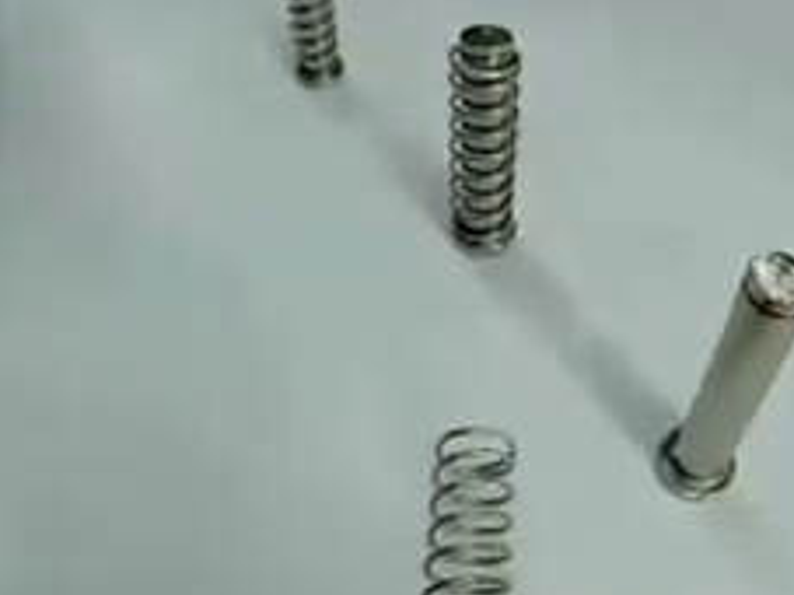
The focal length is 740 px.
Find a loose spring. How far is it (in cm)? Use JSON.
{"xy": [470, 554], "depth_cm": 13.6}
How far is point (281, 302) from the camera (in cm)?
17.8
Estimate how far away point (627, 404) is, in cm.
15.7
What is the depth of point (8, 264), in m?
0.19
